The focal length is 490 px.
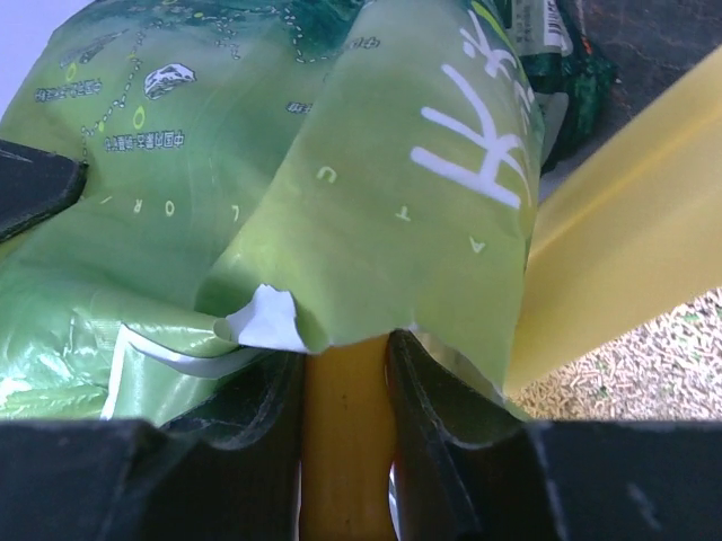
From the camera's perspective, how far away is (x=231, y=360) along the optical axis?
0.107 meters

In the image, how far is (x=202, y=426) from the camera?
71mm

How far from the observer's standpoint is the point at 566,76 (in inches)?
8.41

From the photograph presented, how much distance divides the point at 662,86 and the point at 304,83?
15.0cm

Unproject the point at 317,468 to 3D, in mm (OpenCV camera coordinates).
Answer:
(-9, 39, 95)

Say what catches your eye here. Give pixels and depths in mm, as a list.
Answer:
- orange-yellow handle [343, 451]: 97 mm

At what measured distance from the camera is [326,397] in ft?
0.339

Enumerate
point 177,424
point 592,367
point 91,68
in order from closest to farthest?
1. point 177,424
2. point 91,68
3. point 592,367

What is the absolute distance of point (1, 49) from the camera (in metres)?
0.500

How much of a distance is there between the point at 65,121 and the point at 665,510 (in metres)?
0.189

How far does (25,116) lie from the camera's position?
6.73 inches

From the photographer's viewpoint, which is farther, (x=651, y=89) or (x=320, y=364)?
(x=651, y=89)

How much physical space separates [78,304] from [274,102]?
0.081 metres

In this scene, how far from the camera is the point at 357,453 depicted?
3.82 inches

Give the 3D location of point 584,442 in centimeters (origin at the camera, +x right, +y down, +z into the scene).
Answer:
(1.5, 1.2, 3.3)

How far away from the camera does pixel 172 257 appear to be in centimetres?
13.2

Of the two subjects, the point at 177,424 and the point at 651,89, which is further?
the point at 651,89

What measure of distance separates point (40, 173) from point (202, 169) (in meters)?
0.050
